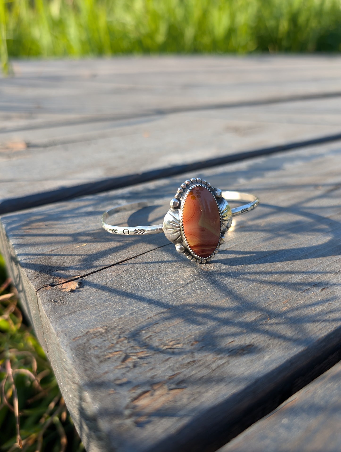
how long is the stamped silver band at column 159, row 228 actually, not in the image
[cm] No need to be exact.
=> 6cm, roughly.
What's the beaded silver bezel at column 178, row 225's width? [cm] No need to be exact.
=> I'd estimate 2cm.
i need the depth for the stamped silver band at column 159, row 228
[cm] No need to be exact.
=> Maybe 22cm.
Does the oval orange stone at column 201, row 221 surpass 2.7cm in width? Yes or no?
=> No.
What's the distance from my viewpoint to the beaded silver bezel at column 178, row 225? [cm] No need to be exact.
=> Close to 22cm.
